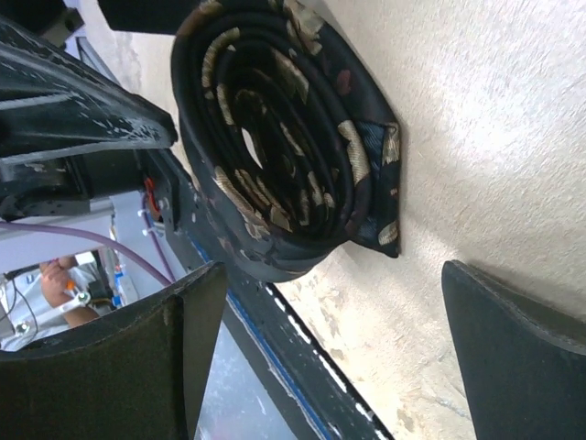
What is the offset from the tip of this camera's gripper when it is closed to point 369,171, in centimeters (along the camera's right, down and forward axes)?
(1.6, -3.7, 1.2)

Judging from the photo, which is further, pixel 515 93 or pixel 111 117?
pixel 111 117

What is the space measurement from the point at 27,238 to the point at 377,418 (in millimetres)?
863

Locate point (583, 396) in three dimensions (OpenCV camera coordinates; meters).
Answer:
(0.048, 0.029, 0.060)

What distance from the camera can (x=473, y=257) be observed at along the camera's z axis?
0.457ft

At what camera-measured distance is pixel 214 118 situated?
15.5cm

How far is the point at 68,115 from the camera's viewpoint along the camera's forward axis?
0.160 m

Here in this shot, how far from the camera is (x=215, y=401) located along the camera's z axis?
0.536 meters

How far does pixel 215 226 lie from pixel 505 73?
0.414ft

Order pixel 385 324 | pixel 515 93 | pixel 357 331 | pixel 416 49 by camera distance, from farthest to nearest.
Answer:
pixel 357 331 > pixel 385 324 > pixel 416 49 > pixel 515 93

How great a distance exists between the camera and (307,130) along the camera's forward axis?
174 mm

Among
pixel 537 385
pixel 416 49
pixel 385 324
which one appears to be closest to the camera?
pixel 537 385

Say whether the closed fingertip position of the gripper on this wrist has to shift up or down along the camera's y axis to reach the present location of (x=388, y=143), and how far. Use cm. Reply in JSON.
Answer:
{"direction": "up", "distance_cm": 4.7}

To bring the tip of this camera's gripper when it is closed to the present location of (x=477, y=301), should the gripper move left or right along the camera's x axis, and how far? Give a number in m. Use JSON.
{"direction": "right", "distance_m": 0.038}

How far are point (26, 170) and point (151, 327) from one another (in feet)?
1.221

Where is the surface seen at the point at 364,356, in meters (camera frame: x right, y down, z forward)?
(0.041, 0.077, 0.220)

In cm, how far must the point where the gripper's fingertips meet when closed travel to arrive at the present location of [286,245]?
2.0

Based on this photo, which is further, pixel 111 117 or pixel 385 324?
pixel 385 324

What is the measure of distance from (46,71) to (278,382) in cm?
26.7

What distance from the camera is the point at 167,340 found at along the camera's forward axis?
0.336ft

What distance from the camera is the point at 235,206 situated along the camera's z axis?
14.9 cm

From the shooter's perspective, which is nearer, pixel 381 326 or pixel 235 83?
pixel 235 83

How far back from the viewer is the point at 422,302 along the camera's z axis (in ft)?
0.553

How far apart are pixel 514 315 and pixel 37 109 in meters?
0.177

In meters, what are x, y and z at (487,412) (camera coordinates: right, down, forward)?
(0.053, 0.052, 0.101)

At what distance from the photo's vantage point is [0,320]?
1154mm

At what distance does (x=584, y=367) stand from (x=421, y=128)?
0.103m
